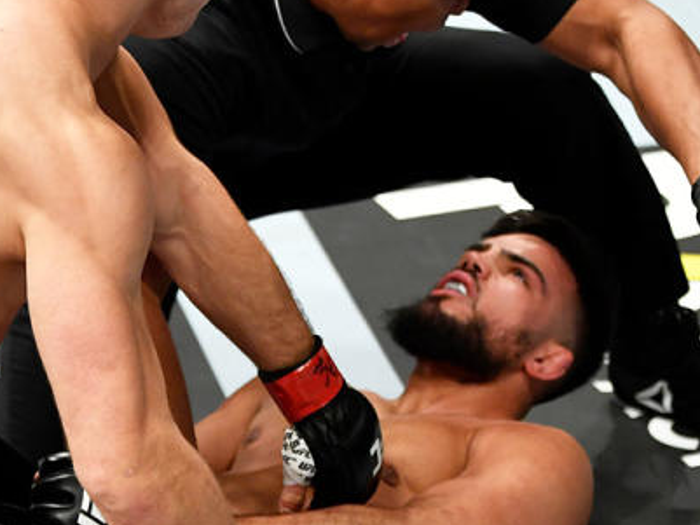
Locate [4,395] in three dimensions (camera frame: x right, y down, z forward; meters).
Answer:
(-0.53, 0.21, 2.79)

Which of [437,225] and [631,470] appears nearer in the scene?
[631,470]

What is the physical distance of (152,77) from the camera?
9.29 ft

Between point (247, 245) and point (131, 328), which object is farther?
point (247, 245)

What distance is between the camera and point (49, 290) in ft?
6.10

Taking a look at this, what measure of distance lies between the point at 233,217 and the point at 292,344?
0.20 meters

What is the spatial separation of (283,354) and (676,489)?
93cm

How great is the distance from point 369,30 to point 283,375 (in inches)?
25.0

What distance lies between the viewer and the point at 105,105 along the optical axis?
2344 mm

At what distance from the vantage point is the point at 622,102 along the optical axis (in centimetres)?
437

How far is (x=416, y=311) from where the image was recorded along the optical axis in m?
3.12

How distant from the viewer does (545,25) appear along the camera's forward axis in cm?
304

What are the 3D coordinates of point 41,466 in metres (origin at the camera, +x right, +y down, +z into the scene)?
(-0.42, 0.27, 2.43)

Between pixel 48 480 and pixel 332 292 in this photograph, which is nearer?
pixel 48 480

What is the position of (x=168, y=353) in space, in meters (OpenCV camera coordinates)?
(-0.26, 0.13, 2.62)

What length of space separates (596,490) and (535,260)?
41cm

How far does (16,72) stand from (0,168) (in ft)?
0.35

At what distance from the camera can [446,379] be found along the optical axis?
3115mm

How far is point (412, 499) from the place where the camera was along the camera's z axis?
8.90 ft

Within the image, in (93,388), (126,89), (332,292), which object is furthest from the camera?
(332,292)

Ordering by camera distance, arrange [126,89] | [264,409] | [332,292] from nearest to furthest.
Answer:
[126,89], [264,409], [332,292]

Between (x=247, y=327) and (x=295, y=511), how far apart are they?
30cm

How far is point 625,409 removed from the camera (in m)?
3.34
